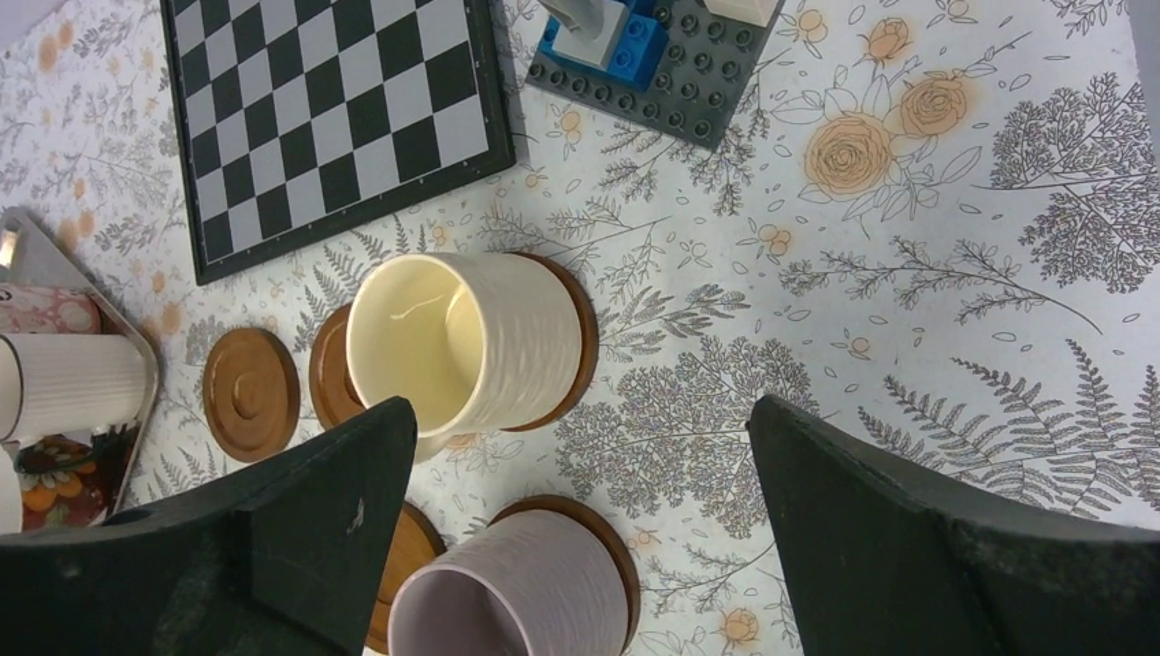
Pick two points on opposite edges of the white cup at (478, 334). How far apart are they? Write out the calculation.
Physical size ~ 12.2 cm
Edges: (352, 379), (572, 301)
Apparent size = sqrt((572 - 352)**2 + (379 - 301)**2) = 233 px
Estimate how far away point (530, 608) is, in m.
0.267
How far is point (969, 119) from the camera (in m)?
0.264
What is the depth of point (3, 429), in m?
0.471
